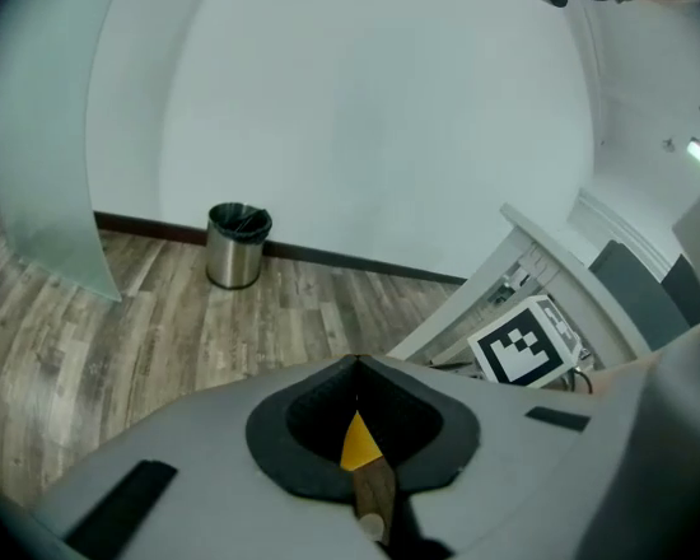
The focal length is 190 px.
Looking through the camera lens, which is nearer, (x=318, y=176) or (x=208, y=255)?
(x=208, y=255)

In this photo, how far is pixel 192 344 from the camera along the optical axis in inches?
21.29

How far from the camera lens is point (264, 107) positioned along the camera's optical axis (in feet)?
1.665

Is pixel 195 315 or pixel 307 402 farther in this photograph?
pixel 195 315

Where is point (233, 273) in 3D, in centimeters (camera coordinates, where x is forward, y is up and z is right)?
(71.1, 2.1, -47.0)

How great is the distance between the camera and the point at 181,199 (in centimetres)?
64.0

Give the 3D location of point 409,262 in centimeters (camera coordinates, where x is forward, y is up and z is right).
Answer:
(139.9, 12.6, 44.6)

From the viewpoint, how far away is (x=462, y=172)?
943 millimetres

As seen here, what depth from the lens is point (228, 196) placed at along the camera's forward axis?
0.713m

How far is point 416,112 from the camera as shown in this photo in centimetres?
64.7

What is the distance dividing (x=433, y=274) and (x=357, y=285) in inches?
31.88

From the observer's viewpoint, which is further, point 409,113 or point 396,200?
point 396,200

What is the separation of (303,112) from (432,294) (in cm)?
148.8

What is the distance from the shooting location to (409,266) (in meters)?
1.428

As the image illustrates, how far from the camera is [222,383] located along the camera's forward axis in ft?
1.686

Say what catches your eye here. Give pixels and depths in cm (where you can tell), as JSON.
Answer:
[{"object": "can", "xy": [355, 442]}, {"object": "steel bin", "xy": [237, 245], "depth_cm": 62.8}, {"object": "frosted glass panel", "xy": [36, 127]}]

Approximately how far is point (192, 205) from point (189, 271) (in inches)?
11.61

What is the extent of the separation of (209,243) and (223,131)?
1.428ft
